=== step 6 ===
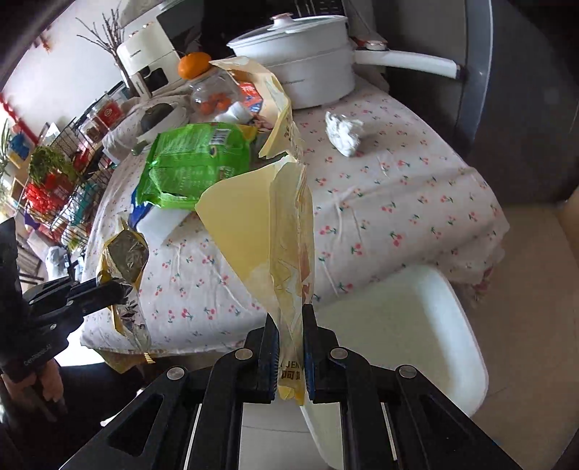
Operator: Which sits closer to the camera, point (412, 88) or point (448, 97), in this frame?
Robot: point (448, 97)
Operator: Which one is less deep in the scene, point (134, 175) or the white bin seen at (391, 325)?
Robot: white bin seen at (391, 325)
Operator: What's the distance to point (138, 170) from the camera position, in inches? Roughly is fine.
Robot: 18
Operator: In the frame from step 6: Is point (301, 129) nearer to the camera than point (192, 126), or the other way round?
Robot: point (192, 126)
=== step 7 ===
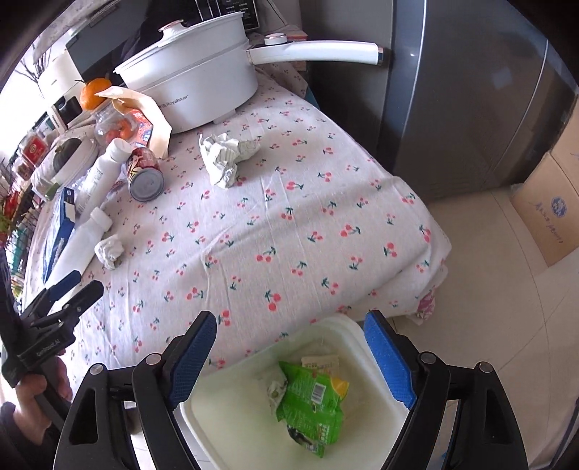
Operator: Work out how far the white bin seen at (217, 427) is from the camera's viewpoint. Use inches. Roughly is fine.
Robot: 8
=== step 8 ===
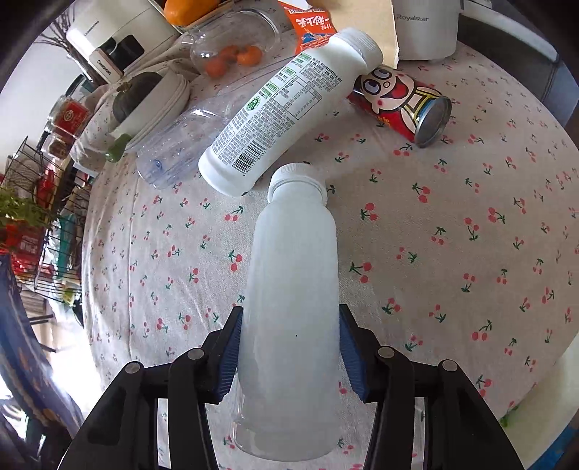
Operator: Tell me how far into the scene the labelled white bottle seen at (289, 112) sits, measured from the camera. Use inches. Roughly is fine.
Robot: 5
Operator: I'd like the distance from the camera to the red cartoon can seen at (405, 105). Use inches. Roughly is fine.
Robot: 4
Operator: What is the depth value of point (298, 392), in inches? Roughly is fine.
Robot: 3
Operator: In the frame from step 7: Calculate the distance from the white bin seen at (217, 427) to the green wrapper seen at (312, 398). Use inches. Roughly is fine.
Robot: 6
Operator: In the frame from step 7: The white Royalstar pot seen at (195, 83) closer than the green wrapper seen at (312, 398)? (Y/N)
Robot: Y
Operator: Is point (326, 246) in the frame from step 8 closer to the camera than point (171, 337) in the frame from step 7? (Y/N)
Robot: Y
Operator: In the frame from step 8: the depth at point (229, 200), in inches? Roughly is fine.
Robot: 8
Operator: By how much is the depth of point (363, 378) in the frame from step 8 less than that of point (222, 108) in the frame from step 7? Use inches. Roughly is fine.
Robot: 9
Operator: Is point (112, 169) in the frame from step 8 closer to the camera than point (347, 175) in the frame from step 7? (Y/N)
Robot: N
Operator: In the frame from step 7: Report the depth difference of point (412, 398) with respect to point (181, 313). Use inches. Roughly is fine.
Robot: -5
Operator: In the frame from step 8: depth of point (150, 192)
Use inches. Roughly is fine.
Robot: 10
